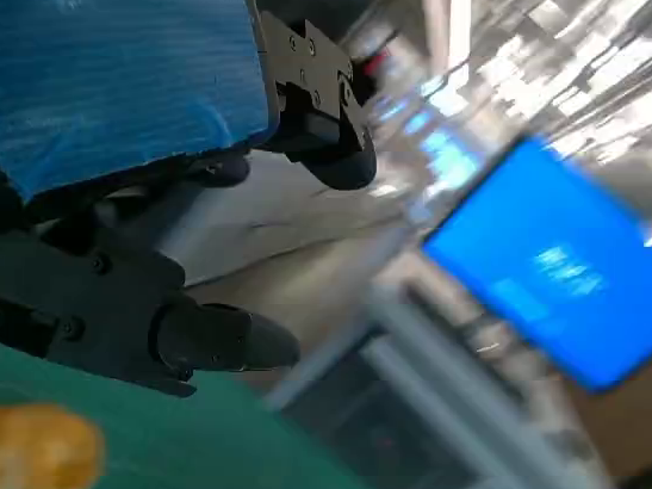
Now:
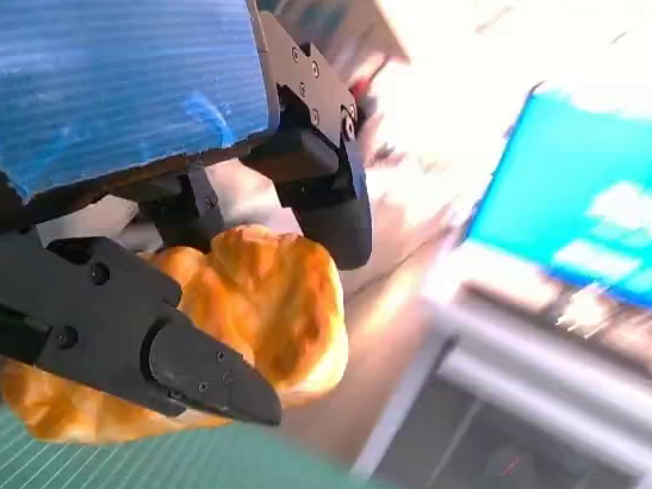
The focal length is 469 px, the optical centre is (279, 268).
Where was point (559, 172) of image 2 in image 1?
[520, 217]
